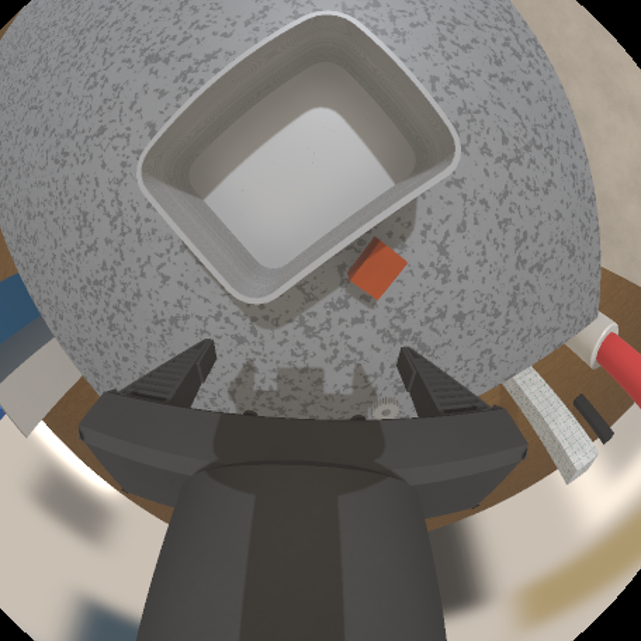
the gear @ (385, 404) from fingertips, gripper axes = 9.0cm right, then 13.6cm down, then 9.6cm forward
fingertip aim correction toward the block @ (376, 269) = 5.3cm right, then 2.3cm up
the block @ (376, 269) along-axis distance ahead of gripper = 8.4cm
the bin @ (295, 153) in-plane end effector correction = 1.2cm left, then 11.5cm up
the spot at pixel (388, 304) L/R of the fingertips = Right
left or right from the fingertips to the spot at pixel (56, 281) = Left
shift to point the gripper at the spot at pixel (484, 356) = 21.0cm right, then 7.7cm down
